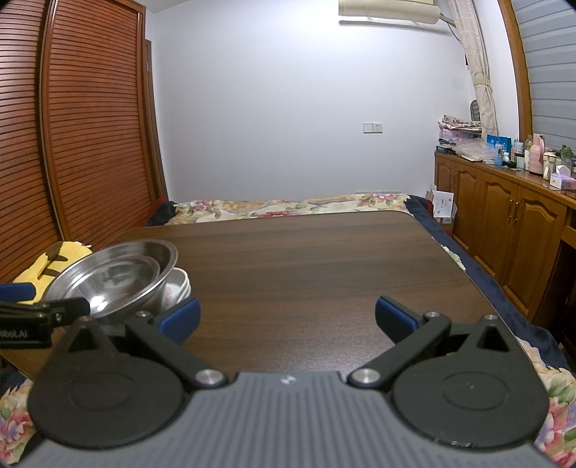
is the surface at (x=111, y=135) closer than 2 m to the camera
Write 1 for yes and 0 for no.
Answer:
1
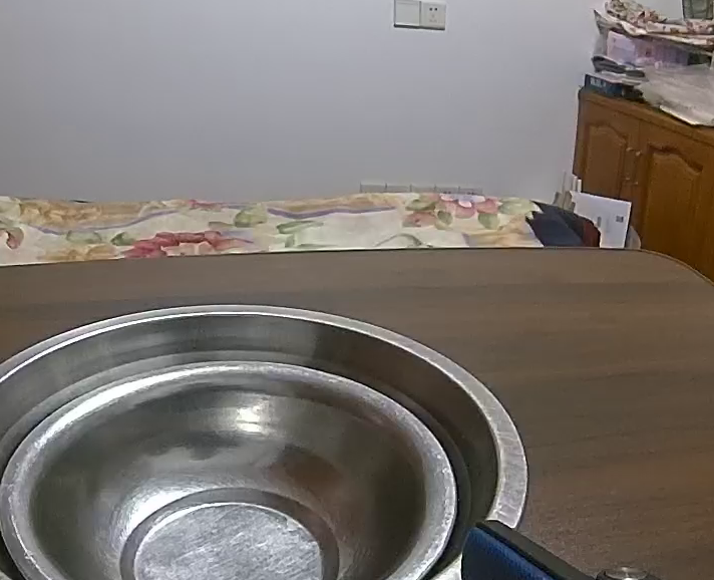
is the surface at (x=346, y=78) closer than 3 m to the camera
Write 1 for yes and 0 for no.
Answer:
1
